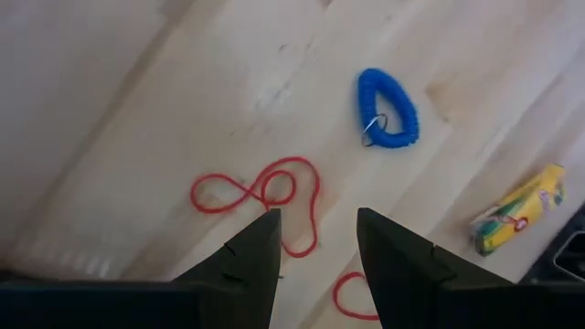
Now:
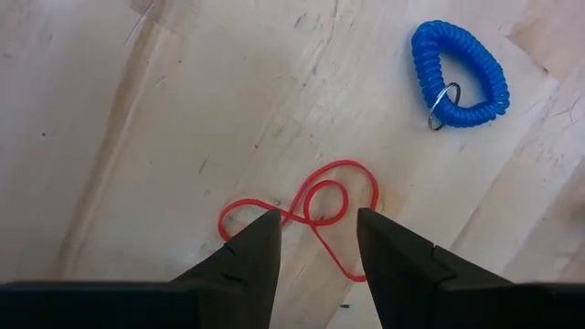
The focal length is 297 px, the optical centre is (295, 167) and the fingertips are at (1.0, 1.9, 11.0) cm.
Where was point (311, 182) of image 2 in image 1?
[269, 170]
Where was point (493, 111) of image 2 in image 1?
[407, 140]
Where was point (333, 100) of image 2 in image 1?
[296, 111]
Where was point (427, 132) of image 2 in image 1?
[360, 146]
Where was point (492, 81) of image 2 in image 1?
[409, 119]
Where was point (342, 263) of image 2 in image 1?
[284, 240]
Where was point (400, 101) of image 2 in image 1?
[344, 121]
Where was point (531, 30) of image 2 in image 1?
[439, 89]
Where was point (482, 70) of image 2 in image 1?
[403, 110]
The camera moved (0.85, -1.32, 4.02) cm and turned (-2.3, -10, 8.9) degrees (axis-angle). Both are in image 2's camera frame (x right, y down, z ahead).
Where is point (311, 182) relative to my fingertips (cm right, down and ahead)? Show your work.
In image 1: (269, 170)
Lens distortion: small
Corrected for the turn = (269, 170) rotated by (2.3, 10, -8.9) degrees = (321, 158)
Parallax in y = 158 - 182 = -24 px
Pixels from centre = 158 - 167 = -9 px
Depth = (focal length * move down - pixels from centre * move ahead) / parallax = (297 * (-1.32) - (-9) * 4.02) / (-24) = (-392.04 - (-36.18)) / (-24) = -355.86 / (-24) = 14.8 cm
Right of the camera = (x - centre x) * depth / focal length = (311 - 295) * 14.8 / 297 = 0.8 cm
Down from the camera = (y - centre y) * depth / focal length = (182 - 167) * 14.8 / 297 = 0.7 cm
From the fingertips = (right, down, depth) - fingertips = (0.8, 0.7, 14.8) - (1.0, 1.9, 11.0) = (-0.2, -1.2, 3.8) cm
If I closed now, would that point be between the fingertips? no
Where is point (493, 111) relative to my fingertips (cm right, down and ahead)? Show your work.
In image 1: (407, 140)
Lens distortion: small
Corrected for the turn = (407, 140) rotated by (2.3, 10, -8.9) degrees = (464, 102)
Parallax in x = 464 - 493 = -29 px
Pixels from centre = 464 - 295 = 169 px
Depth = (focal length * move right - pixels from centre * move ahead) / parallax = (297 * 0.85 - 169 * 4.02) / (-29) = (252.45 - 679.38) / (-29) = -426.93 / (-29) = 14.7 cm
Right of the camera = (x - centre x) * depth / focal length = (493 - 295) * 14.7 / 297 = 9.8 cm
Down from the camera = (y - centre y) * depth / focal length = (111 - 167) * 14.7 / 297 = -2.8 cm
From the fingertips = (right, down, depth) - fingertips = (9.8, -2.8, 14.7) - (1.0, 1.9, 11.0) = (8.8, -4.7, 3.7) cm
If I closed now, would that point be between the fingertips? no
